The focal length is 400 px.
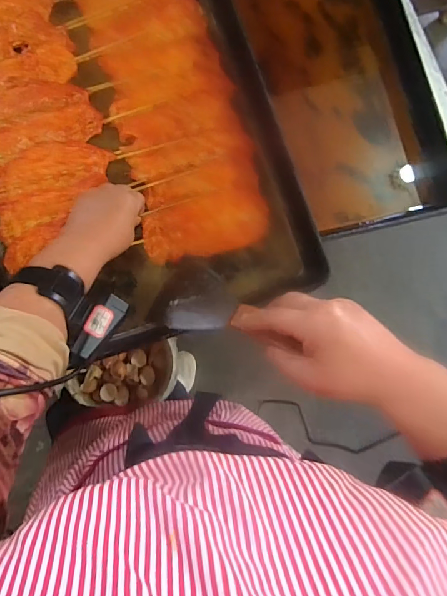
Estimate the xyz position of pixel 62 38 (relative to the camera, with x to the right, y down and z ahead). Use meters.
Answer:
(-0.221, -0.356, 0.479)

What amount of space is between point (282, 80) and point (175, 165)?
0.24 metres

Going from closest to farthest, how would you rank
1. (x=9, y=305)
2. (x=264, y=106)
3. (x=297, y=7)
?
(x=9, y=305), (x=264, y=106), (x=297, y=7)

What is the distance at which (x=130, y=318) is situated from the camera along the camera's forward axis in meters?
0.51

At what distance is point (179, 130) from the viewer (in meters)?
0.49

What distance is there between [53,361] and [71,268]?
86 mm

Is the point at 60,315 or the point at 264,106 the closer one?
the point at 60,315

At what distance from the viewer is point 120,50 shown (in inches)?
19.20

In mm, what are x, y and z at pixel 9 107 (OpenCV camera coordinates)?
(-289, -256, 476)

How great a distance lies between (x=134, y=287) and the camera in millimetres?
512

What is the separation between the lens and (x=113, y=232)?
1.343ft

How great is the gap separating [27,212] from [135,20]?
0.990 ft

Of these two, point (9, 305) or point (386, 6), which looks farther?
point (386, 6)

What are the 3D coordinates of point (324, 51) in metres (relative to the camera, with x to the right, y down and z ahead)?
(0.160, -0.393, 0.600)

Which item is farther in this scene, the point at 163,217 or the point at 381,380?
the point at 163,217

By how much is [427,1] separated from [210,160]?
148.8 centimetres

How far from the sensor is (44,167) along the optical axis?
48.1cm

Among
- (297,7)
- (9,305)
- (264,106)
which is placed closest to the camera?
(9,305)

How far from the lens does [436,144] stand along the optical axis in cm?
60.4

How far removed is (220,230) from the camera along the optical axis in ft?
1.64

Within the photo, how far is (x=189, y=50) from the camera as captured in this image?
49.0 cm

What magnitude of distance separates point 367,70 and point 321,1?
5.38 inches

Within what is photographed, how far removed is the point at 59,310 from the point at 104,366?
0.71m
